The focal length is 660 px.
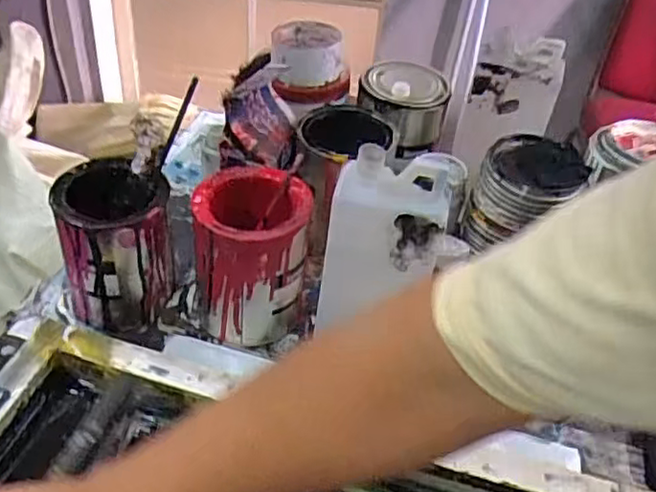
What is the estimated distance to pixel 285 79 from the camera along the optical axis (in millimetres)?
732

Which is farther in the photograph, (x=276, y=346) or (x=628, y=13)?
(x=628, y=13)

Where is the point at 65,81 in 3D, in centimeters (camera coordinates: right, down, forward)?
(-86.2, -53.9, 212.7)

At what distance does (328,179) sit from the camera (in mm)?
696

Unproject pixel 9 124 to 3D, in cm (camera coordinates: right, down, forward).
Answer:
(-66.2, -25.2, 134.0)

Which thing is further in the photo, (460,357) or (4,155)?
(4,155)

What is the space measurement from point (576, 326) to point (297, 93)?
54.0 cm

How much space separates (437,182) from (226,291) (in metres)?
0.215

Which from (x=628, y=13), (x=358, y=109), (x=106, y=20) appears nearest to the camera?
(x=358, y=109)

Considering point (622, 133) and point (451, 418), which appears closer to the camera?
point (451, 418)

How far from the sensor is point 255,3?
204.6 centimetres

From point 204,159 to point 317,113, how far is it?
17.9 cm

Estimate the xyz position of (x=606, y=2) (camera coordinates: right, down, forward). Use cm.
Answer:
(73.9, -64.8, 178.7)

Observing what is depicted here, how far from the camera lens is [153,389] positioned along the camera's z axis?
590mm

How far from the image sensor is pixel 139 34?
7.055ft

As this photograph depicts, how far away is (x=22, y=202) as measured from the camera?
1.167m

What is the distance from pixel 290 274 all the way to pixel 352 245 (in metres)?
0.090

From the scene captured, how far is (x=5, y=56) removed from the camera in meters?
1.313

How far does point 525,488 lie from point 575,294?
0.322 m

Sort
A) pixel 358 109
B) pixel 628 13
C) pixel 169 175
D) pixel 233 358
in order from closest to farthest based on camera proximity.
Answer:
1. pixel 233 358
2. pixel 358 109
3. pixel 169 175
4. pixel 628 13

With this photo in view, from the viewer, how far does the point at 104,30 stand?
2123 millimetres

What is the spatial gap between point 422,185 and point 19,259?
2.878 ft

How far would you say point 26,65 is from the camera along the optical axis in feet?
4.457
